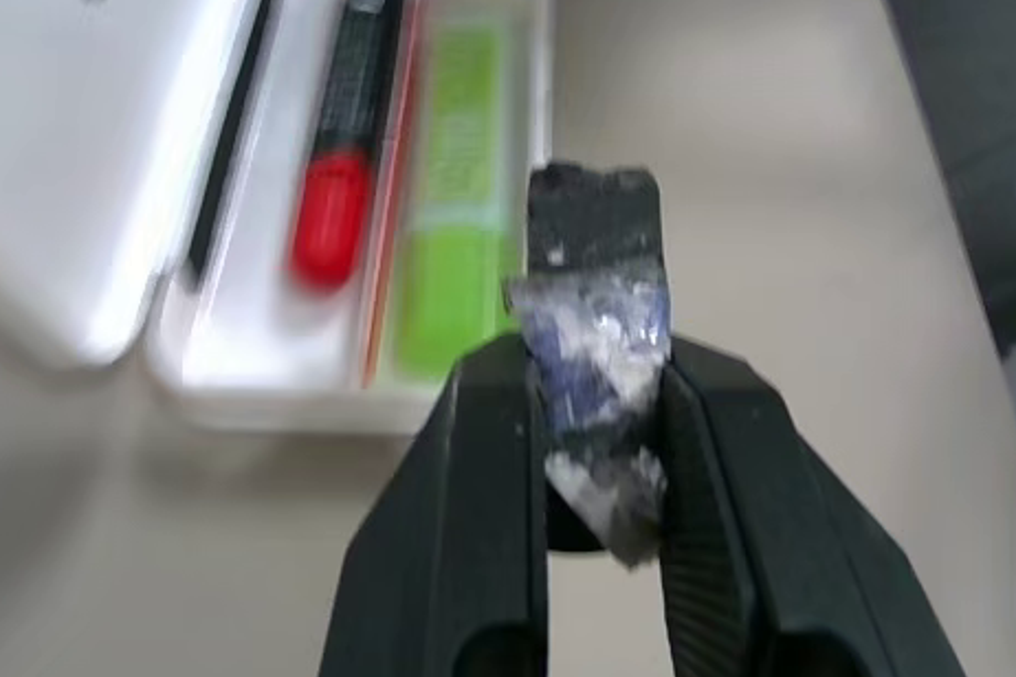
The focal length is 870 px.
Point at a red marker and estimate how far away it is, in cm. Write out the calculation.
Location: (346, 108)
Endpoints: (322, 106), (383, 118)
Size in pixels = sqrt((383 - 322)^2 + (118 - 106)^2) = 62 px
Actual size ≈ 1.5 cm
Distance = focal length * actual size / size in pixels = 870 * 1.5 / 62 = 21.0 cm
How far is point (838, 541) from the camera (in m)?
0.07
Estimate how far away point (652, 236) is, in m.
0.10
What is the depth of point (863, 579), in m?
0.06
